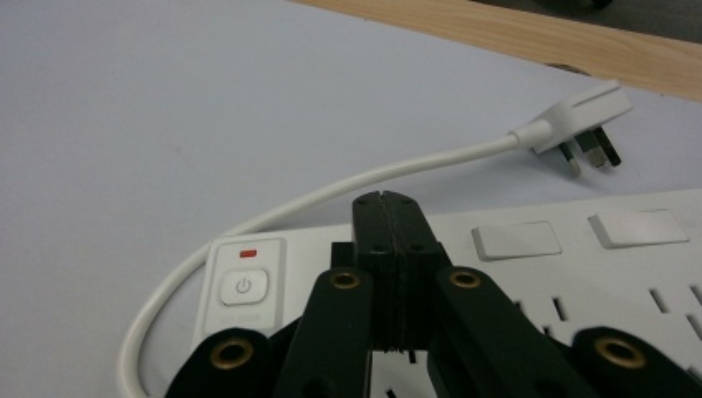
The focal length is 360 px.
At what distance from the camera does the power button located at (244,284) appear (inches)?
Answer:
Approximately 5.3 inches.
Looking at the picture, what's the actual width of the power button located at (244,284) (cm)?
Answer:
It's about 1.2 centimeters across.
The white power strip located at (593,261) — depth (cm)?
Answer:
Close to 12.6 centimeters.
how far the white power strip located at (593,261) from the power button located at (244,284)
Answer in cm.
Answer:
12.6 centimeters
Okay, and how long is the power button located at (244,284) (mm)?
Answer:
I'd put the power button located at (244,284) at 18 millimeters.
